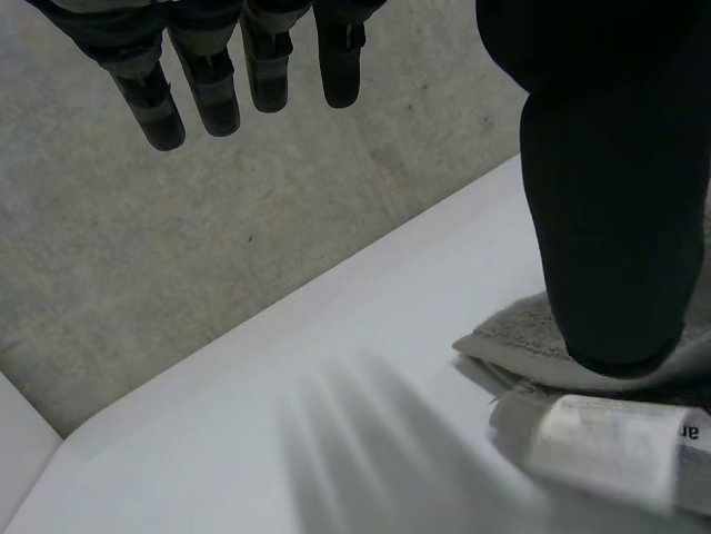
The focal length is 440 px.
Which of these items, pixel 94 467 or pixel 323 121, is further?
pixel 323 121

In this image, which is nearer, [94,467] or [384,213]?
[94,467]

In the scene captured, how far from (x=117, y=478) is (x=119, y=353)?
247 mm

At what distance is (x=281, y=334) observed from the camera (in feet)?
1.734

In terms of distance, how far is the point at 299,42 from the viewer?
1.988ft

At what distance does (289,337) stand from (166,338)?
22.5 cm

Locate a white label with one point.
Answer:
[617,438]

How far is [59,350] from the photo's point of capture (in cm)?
58.2

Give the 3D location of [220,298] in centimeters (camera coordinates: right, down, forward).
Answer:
(-19.7, 4.1, 63.1)

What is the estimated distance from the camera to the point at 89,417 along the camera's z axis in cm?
60.2

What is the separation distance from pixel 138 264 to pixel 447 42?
561 millimetres

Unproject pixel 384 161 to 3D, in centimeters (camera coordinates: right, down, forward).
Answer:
(4.4, -16.7, 67.1)

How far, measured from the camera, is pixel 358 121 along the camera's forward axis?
25.53 inches

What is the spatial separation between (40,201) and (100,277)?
4.61 inches

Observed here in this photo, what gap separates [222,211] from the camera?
0.614 meters

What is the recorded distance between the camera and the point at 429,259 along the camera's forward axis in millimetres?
525

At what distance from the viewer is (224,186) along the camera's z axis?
0.609m
